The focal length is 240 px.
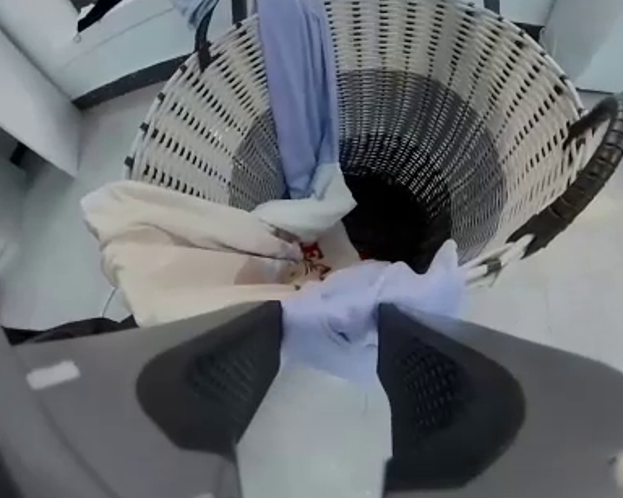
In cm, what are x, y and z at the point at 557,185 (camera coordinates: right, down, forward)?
(19.9, -3.9, 14.0)

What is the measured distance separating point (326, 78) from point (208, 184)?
0.747 feet

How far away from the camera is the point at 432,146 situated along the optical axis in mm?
400

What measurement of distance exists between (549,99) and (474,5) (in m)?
0.161

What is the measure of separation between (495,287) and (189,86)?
65.8cm

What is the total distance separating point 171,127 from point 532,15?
1166 millimetres

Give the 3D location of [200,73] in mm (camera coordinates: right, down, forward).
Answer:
(-132, -189, 220)

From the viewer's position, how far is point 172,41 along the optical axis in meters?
0.685

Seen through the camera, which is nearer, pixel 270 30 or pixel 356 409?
pixel 270 30

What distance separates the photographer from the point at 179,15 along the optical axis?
580 millimetres

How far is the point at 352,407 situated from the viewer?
1.451ft

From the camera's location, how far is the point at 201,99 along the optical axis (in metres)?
0.242

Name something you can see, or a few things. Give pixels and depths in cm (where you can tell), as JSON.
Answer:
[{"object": "lavender cloth", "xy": [349, 310]}, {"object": "white woven laundry basket", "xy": [495, 88], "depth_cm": 21.1}, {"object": "cream garment", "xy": [185, 252]}, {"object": "light blue strip", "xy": [296, 88], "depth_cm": 30.4}]

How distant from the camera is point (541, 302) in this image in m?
0.436

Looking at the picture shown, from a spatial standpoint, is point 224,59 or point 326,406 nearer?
point 224,59

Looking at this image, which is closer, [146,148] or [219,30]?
[146,148]

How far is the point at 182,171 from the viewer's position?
0.248 metres

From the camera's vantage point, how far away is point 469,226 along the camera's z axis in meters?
0.318
